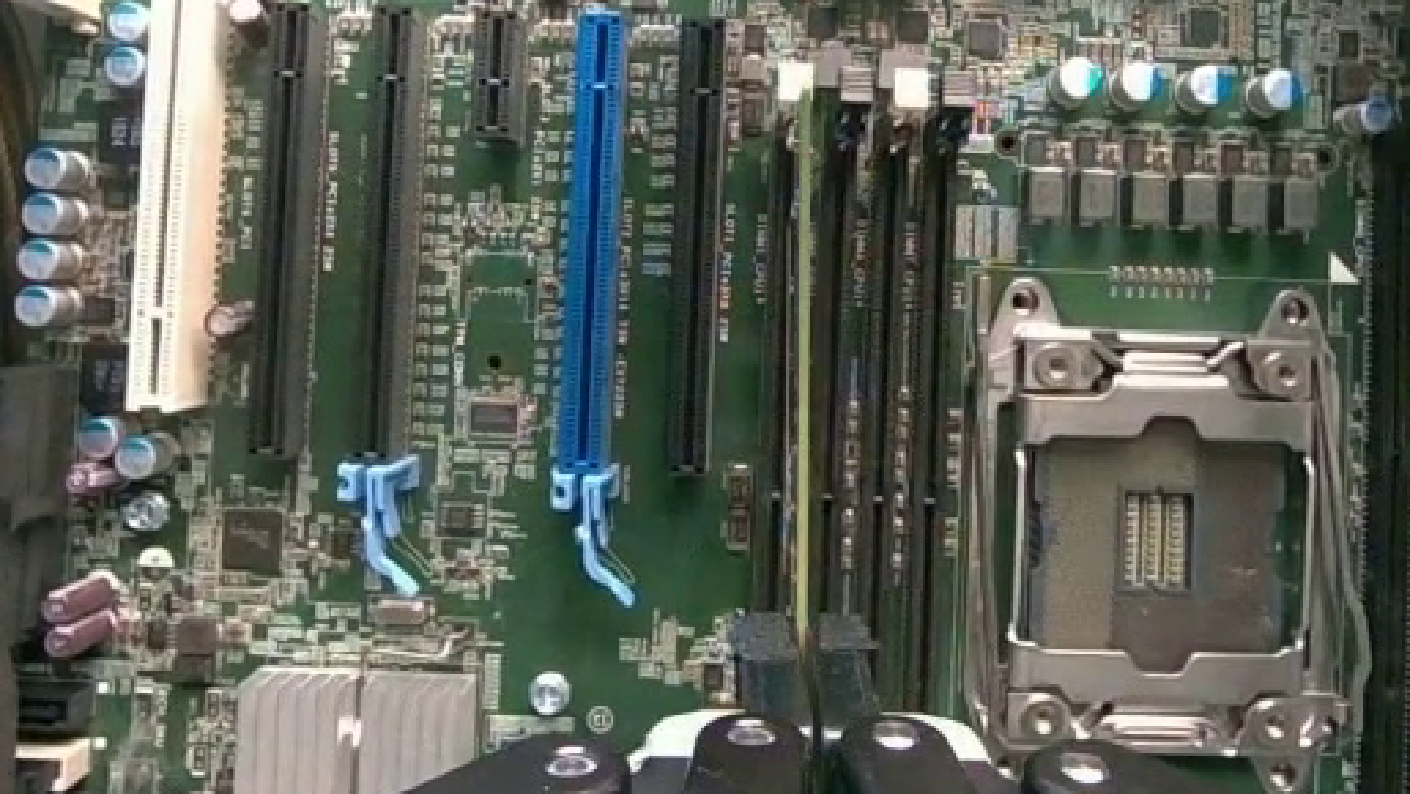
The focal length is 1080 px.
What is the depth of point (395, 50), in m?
0.21
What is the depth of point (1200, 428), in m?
0.21
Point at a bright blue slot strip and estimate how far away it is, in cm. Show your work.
Pixel: (581, 477)
Edges: (585, 12), (593, 579)
Apparent size = sqrt((593 - 585)^2 + (579 - 12)^2) = 567 px
Real size ≈ 10.9 cm
Distance from the camera = focal length * real size / apparent size = 1080 * 10.9 / 567 = 20.8 cm
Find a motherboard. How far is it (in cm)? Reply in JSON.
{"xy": [625, 239], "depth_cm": 22.1}
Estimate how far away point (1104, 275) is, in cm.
22.2
